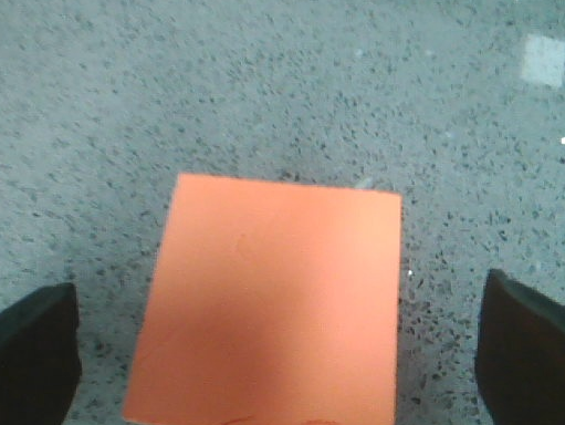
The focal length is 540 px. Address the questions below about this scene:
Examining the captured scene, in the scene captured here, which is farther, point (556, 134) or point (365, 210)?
point (556, 134)

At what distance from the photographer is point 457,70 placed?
22.3 cm

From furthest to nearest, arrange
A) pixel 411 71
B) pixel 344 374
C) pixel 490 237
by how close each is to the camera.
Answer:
pixel 411 71 → pixel 490 237 → pixel 344 374

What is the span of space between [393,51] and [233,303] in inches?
5.73

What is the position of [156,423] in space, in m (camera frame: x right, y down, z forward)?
(-0.027, 0.046, 0.120)

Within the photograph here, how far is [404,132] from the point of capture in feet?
0.700

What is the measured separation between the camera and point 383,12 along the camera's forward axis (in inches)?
9.33

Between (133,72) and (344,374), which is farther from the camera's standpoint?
(133,72)

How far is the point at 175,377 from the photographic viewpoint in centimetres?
12.3

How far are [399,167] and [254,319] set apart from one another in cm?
10.3

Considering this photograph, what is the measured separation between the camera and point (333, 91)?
0.222 metres

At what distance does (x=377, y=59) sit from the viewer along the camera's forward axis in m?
0.227

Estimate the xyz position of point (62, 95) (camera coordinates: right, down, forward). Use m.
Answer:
(-0.093, -0.050, 0.229)

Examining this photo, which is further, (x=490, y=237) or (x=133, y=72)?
(x=133, y=72)

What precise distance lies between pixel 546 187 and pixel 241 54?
0.132 metres

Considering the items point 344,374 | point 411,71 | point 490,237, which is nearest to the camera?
point 344,374

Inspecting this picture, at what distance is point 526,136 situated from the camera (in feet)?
0.689

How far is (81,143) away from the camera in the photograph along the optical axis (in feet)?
0.718

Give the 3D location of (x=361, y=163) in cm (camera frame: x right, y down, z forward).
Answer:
(3.0, -1.9, 20.9)

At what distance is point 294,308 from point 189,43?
15.1 cm

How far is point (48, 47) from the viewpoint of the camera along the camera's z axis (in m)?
0.239

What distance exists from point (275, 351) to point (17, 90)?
17.6cm

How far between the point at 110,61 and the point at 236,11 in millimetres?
60
